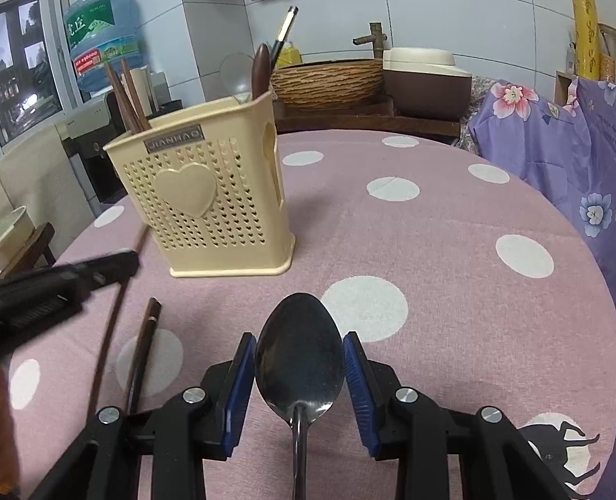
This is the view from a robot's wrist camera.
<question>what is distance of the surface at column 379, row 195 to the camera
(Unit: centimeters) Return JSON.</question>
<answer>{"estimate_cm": 36}</answer>
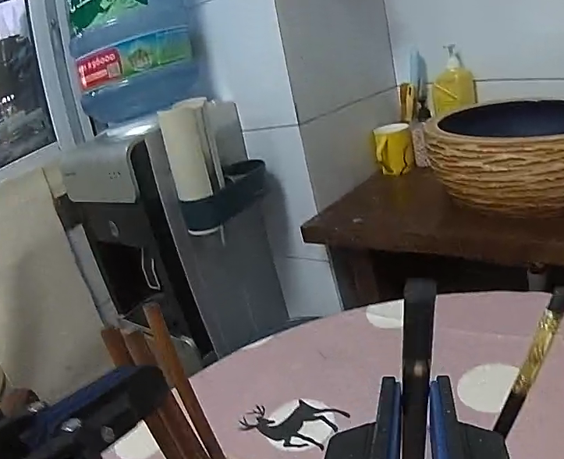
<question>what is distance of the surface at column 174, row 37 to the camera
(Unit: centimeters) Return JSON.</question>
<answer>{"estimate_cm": 90}</answer>
